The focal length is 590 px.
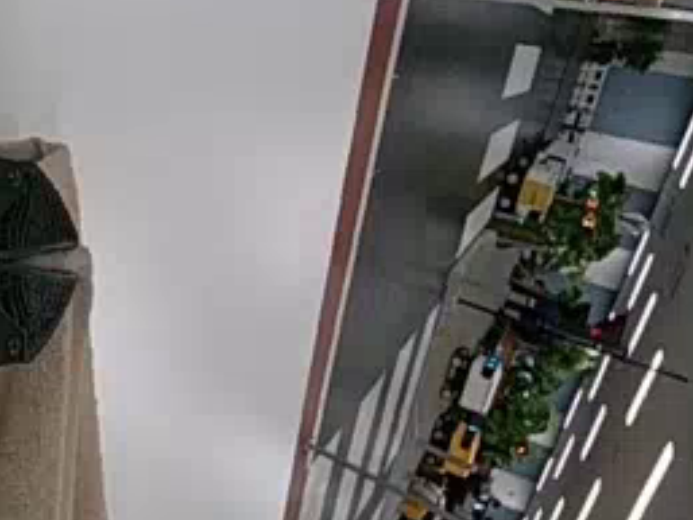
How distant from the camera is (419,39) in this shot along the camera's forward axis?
3382mm

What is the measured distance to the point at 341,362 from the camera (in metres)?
4.00

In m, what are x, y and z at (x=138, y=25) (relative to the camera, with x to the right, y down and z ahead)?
(-0.124, -0.140, 0.334)

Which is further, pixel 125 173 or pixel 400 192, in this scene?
pixel 400 192

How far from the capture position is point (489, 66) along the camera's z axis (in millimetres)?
5437

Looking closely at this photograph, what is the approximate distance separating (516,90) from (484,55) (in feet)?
7.84

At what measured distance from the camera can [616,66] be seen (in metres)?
13.35

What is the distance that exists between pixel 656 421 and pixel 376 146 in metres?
6.09

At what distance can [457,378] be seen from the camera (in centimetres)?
911.3

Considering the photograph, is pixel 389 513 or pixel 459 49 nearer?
pixel 459 49

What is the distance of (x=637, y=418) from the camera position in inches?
334.98

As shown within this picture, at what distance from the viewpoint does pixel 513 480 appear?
12.70 metres

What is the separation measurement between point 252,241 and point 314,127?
128 mm

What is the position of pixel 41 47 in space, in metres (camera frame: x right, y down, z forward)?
(-0.156, -0.110, 0.280)

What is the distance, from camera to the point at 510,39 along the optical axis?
5983 mm

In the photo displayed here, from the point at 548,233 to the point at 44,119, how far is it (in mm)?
9230
